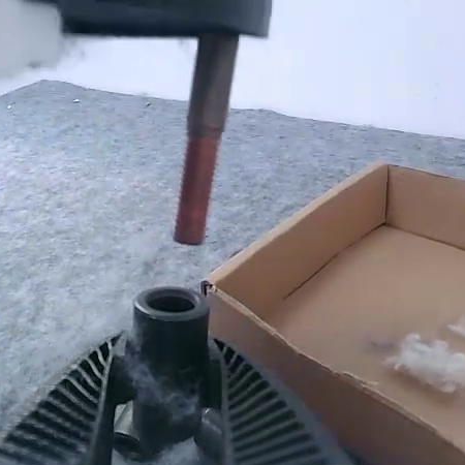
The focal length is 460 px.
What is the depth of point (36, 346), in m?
0.226
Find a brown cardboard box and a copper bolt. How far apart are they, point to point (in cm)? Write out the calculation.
Brown cardboard box: pixel (401, 252), depth ≈ 25.1 cm
Copper bolt: pixel (217, 49), depth ≈ 10.1 cm
Difference across the image ≈ 11.4 cm
Depth difference = 25.1 - 10.1 = 15.0 cm
Distance = √(difference across the image² + depth difference²) = √(11.4² + 15.0²) = 18.8 cm
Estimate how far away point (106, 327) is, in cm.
23.3
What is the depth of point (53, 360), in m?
0.218
